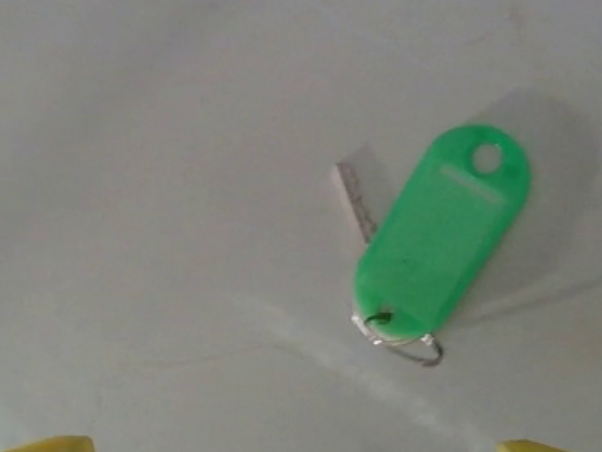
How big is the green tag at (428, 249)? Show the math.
Actual size ≈ 4.8 cm
Endpoints: (378, 328), (503, 133)
Size in pixels = √((503 − 378)² + (328 − 133)²) = 232 px
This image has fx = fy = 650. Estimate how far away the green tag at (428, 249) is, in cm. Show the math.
Distance = focal length × actual size / size in pixels = 650 × 4.8 / 232 = 13.4 cm
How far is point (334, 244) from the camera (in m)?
0.147
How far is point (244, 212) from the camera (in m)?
0.156
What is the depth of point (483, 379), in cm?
13.7
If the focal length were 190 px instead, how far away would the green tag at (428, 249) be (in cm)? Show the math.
Distance = focal length × actual size / size in pixels = 190 × 4.8 / 232 = 3.9 cm
